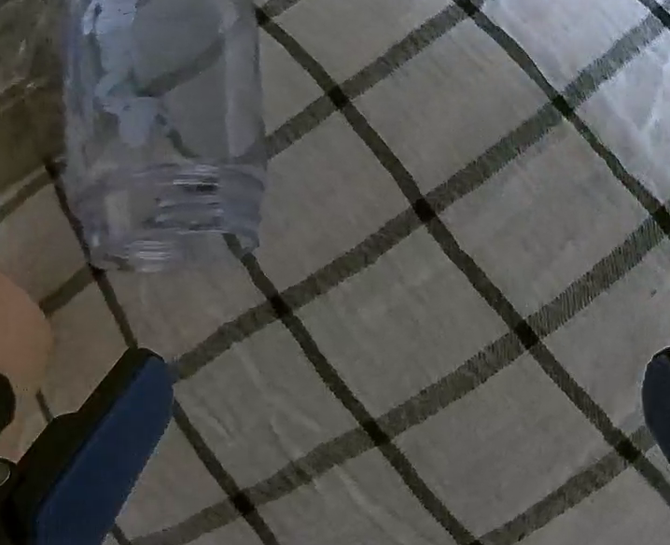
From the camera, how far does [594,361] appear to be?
0.554ft

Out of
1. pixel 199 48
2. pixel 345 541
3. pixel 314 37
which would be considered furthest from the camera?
pixel 314 37

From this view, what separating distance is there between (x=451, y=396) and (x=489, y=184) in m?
0.071

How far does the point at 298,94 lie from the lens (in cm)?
20.6

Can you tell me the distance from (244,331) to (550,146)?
12.3 cm

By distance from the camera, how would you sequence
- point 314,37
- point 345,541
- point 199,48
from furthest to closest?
point 314,37
point 345,541
point 199,48

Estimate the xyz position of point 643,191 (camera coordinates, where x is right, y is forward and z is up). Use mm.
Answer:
(102, 169, 25)

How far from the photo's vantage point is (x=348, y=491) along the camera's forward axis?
0.607 ft

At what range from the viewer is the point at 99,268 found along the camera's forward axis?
22.0 centimetres

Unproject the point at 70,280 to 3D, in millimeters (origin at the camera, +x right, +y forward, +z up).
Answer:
(-111, 224, -6)

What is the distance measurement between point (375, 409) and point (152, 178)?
3.94 inches

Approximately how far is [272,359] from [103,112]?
0.098m

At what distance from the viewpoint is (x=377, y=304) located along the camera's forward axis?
190mm

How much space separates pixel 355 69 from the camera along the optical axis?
201 mm

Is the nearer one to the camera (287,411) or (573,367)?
(573,367)

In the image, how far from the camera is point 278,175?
8.04 inches

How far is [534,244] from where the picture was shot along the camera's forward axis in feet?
0.584

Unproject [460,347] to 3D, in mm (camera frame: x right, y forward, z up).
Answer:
(40, 181, -25)

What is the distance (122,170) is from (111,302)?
0.266 ft

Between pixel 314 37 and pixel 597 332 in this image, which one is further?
pixel 314 37

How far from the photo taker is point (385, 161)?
0.194 m

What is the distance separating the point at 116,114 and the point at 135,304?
0.085m

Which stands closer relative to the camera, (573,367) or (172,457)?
(573,367)
